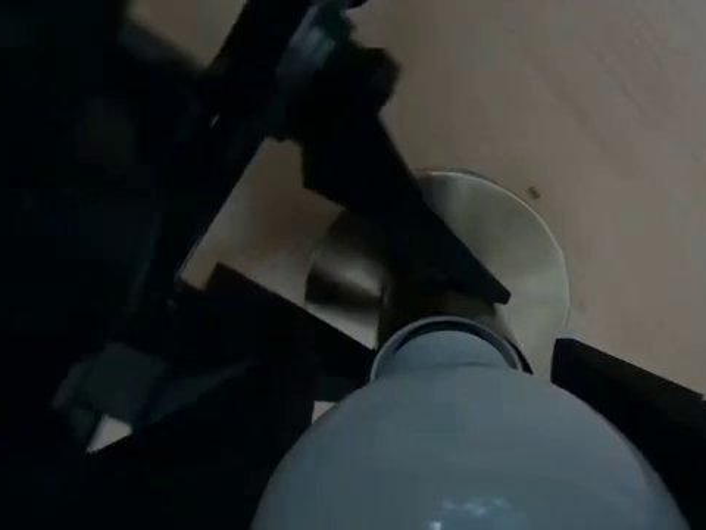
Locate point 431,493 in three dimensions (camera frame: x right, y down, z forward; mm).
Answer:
(8, 24, 51)

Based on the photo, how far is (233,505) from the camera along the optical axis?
64 mm

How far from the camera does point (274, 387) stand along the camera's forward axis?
0.079 m

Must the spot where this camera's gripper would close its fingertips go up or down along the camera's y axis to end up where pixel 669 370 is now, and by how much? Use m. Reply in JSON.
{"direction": "down", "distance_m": 0.022}

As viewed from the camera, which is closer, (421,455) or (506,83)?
(421,455)

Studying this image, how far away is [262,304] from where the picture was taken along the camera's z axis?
139mm

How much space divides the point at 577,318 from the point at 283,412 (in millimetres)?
135

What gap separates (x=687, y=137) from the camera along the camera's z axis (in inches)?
6.08

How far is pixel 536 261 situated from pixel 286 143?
0.317 ft

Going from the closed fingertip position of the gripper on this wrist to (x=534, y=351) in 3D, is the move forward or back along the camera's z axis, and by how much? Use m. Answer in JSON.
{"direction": "forward", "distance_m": 0.064}

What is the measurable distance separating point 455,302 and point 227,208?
0.318ft

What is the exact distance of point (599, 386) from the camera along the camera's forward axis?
82mm

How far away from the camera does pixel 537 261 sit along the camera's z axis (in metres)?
0.165

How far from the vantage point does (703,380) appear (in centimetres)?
17.6

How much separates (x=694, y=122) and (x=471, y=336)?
0.121m

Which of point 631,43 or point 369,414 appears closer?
point 369,414

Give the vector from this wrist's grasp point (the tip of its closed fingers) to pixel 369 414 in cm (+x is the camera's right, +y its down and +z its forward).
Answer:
(-1.6, 0.0, -4.8)

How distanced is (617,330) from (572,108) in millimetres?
84

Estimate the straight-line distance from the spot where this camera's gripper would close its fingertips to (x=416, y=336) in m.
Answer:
0.006

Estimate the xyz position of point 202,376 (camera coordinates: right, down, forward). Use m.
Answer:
(-0.034, 0.025, 0.112)

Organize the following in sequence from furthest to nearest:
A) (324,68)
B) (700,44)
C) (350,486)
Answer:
(700,44) → (324,68) → (350,486)

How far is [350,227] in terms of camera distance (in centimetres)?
16.6

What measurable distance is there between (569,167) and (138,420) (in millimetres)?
150

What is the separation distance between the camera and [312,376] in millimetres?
99

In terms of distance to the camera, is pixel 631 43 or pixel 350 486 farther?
pixel 631 43

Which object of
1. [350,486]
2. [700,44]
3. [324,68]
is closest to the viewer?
[350,486]

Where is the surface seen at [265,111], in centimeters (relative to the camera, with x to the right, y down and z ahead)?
(-1.7, -3.1, 9.8)
